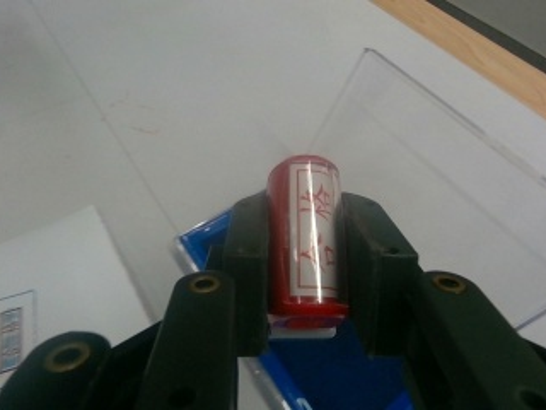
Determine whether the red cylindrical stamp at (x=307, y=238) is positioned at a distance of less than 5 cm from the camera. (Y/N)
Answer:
N
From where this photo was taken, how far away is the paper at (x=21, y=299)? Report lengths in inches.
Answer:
7.3 in.
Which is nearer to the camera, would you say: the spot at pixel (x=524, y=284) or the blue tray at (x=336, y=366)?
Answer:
The blue tray at (x=336, y=366) is closest.
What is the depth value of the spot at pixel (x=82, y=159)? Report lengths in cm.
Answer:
Somewhere near 24.1 cm.
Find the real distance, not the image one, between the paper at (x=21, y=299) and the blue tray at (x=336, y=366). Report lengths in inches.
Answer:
Around 6.3 in, point to point.
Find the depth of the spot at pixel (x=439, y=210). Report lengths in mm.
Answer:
It's about 240 mm away.
